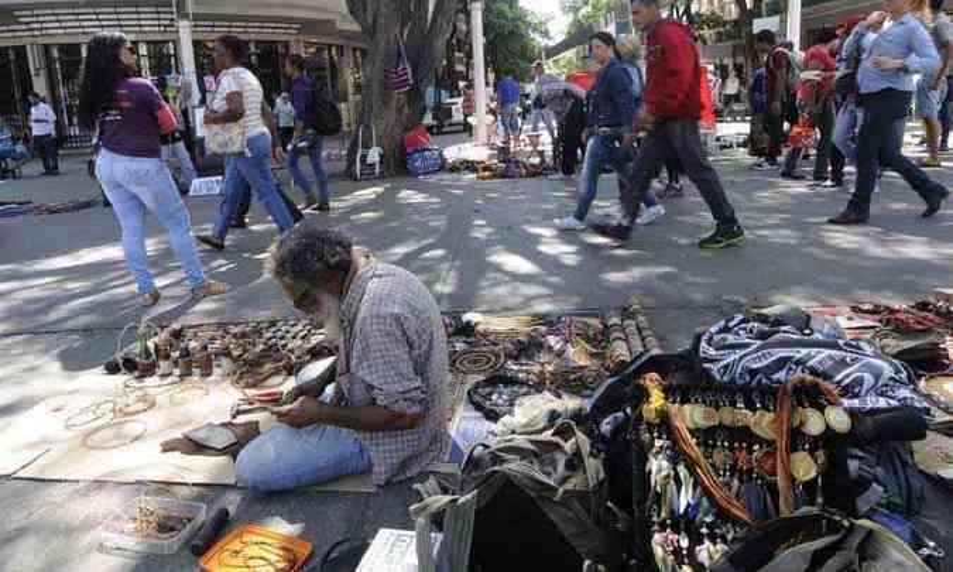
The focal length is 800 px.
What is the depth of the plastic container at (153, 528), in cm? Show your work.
Endpoints: (104, 523), (199, 526)
Physical span: about 34.8 cm
Span in pixels = sqrt((199 - 104)^2 + (526 - 523)^2) = 95 px
Distance from the camera = focal length * physical span / span in pixels = 800 * 34.8 / 95 = 293.1 cm
